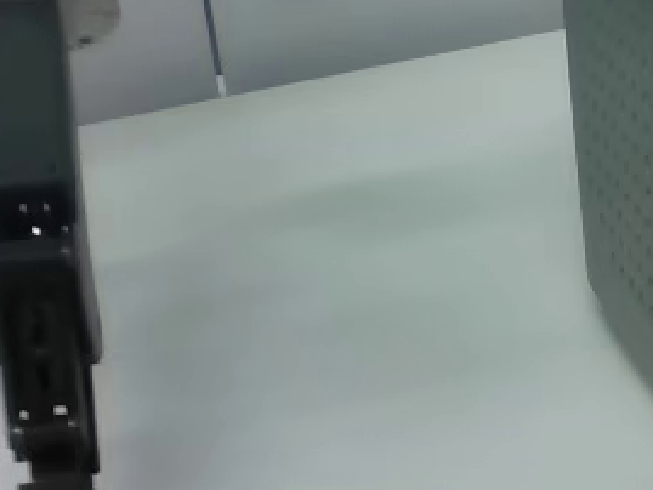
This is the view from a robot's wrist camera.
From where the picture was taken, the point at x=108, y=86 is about 0.815 m away.
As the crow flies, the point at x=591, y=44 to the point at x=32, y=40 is 0.173 m.
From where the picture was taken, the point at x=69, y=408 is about 0.370 m away.
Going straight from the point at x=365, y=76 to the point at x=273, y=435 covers 0.333 m.
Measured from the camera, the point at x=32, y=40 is 0.386 m away.
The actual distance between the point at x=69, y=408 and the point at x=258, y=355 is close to 0.168 m.
